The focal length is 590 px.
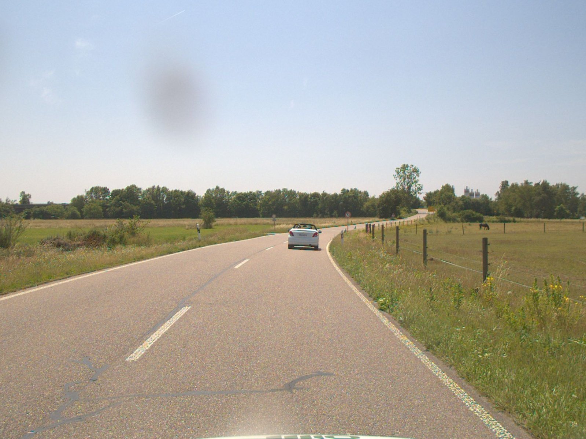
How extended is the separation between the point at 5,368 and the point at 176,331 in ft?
7.80

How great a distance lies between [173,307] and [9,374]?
174 inches

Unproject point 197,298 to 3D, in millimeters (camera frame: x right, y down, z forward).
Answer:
(-1808, 1422, 11123)

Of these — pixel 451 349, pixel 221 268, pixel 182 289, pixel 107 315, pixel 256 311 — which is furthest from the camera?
pixel 221 268

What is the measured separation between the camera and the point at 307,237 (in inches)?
1248

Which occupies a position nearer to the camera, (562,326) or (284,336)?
(284,336)

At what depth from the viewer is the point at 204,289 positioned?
41.0 feet

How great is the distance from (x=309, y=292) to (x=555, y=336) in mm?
5659

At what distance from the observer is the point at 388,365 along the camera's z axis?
6.26 meters

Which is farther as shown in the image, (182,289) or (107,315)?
(182,289)

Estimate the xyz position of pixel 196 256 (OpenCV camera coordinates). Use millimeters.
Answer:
(-3768, 1374, 22995)

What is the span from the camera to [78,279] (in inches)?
537

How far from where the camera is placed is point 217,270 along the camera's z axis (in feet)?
56.9

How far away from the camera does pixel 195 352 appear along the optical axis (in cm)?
670

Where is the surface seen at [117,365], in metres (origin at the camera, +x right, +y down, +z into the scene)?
(-1.80, 1.43, 6.03)

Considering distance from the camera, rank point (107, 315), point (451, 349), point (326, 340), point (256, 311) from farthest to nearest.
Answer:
point (256, 311) > point (107, 315) > point (326, 340) > point (451, 349)

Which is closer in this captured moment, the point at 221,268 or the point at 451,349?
the point at 451,349

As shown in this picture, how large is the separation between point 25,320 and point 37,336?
1291 mm

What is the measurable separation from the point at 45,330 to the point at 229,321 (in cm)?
252

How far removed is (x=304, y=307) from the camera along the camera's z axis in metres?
10.2

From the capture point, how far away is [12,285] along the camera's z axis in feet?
37.9

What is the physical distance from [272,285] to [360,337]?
6.06 metres

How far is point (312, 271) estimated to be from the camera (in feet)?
57.3
